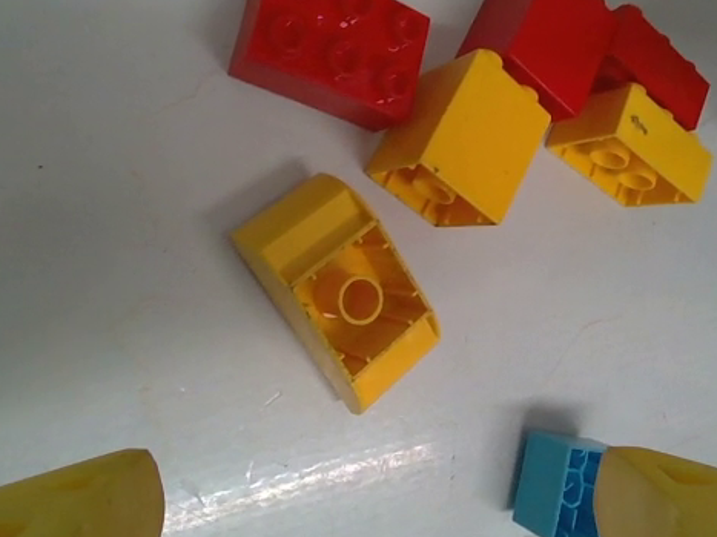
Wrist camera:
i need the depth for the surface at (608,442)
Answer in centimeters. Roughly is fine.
24 cm.
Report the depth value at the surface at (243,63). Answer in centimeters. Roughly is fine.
I'd estimate 15 cm.
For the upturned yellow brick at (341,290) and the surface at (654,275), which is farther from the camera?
I think the surface at (654,275).
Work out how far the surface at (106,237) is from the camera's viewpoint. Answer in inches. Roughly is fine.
About 6 in from the camera.
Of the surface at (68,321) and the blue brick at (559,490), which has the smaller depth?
It looks like the surface at (68,321) is nearer.
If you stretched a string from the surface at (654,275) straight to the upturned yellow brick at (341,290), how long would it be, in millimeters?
My estimate is 155 mm.
